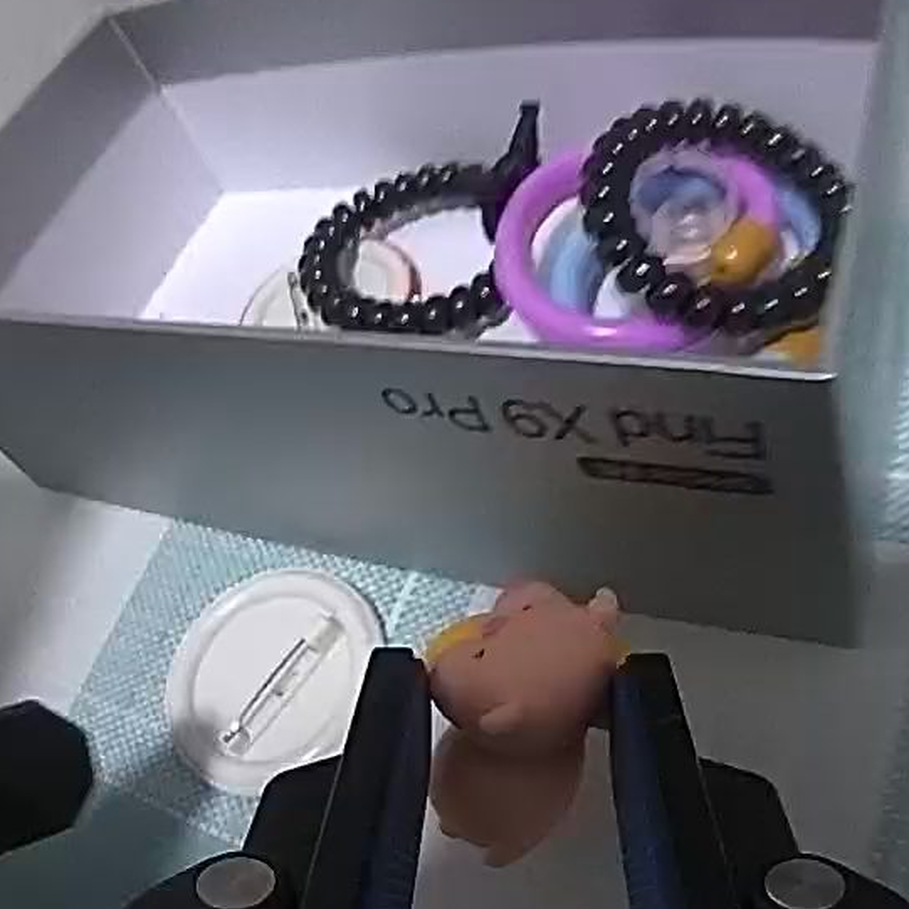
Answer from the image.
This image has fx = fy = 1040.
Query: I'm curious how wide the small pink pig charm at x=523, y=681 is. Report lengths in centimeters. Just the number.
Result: 2.2
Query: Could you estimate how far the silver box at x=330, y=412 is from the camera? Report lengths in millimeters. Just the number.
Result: 135
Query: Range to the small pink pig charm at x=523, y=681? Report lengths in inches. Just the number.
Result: 4.6
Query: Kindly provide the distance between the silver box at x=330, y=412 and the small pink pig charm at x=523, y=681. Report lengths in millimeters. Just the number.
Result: 44
